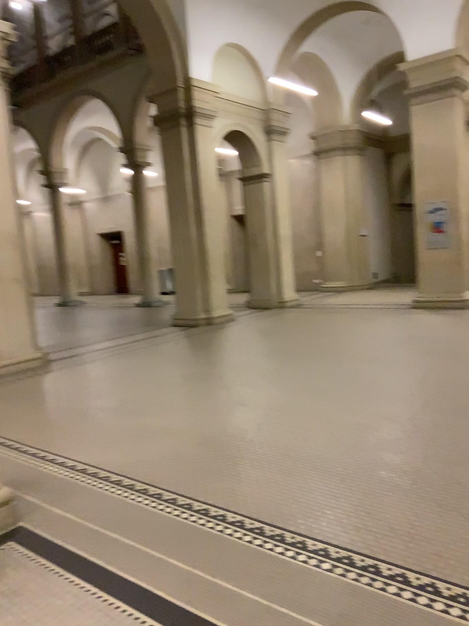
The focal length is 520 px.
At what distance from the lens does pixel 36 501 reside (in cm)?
318

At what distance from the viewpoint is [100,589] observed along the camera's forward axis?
2.27 m

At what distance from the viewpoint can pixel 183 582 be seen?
2275 mm

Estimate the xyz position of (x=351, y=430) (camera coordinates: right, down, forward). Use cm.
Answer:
(90, 94, 394)

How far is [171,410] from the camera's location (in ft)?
15.5

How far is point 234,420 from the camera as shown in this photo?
438 centimetres

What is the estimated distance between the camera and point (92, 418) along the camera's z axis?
15.3ft

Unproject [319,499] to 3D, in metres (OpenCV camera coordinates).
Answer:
(0.49, 1.08, 2.92)

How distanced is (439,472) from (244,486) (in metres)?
1.18

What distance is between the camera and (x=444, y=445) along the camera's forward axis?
3.52 meters

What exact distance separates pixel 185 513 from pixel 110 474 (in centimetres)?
82

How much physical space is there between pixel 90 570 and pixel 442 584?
155 centimetres

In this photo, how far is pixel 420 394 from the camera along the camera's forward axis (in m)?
4.64

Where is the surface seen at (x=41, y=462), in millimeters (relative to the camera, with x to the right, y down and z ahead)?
(-1408, 1144, 3811)

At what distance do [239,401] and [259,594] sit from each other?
108 inches

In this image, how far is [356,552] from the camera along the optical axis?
93.8 inches
